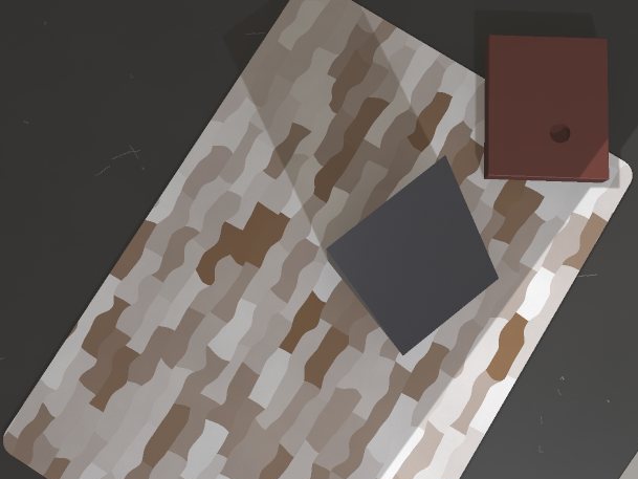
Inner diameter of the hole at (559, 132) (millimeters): 13
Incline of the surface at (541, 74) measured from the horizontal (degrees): 0
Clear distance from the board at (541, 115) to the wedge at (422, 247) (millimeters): 33
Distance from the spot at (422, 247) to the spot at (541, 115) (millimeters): 124
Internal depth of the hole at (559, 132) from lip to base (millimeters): 4
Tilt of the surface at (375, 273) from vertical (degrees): 45
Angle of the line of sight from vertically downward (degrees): 7
